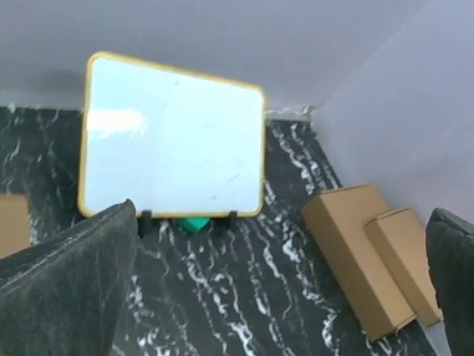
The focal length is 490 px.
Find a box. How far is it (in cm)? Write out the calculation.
Position in the image: (336, 215)
Opposite edges: (333, 189), (405, 324)
Apparent span = √((405 - 333)² + (324 - 189)²) = 153 px
Actual span ≈ 26.1 cm
Distance = focal length · actual span / apparent span = 490 · 26.1 / 153 = 83.6 cm
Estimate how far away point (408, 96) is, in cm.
100.2
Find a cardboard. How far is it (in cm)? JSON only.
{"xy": [397, 232], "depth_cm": 88.9}
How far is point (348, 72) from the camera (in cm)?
109.2
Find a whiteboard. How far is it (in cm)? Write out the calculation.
Position in the image: (173, 138)
Opposite edges: (169, 216), (176, 68)
Apparent span = √((176 - 169)² + (216 - 68)²) = 148 px
Actual span ≈ 21.1 cm
Distance = focal length · actual span / apparent span = 490 · 21.1 / 148 = 69.9 cm
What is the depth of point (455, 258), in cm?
12.1
